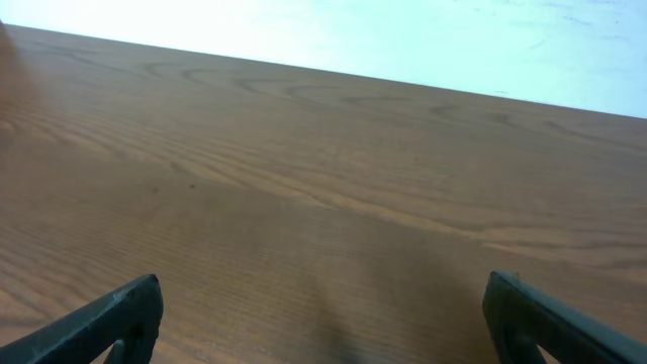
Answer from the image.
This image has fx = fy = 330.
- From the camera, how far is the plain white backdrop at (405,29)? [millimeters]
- 536 mm.
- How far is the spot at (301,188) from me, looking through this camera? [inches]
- 14.1 in.
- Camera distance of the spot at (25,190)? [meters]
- 0.346 m.
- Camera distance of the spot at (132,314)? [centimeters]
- 8.1 cm.
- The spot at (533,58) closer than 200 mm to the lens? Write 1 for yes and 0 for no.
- 0
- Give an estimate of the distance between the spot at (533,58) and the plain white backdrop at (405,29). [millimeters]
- 201 mm.
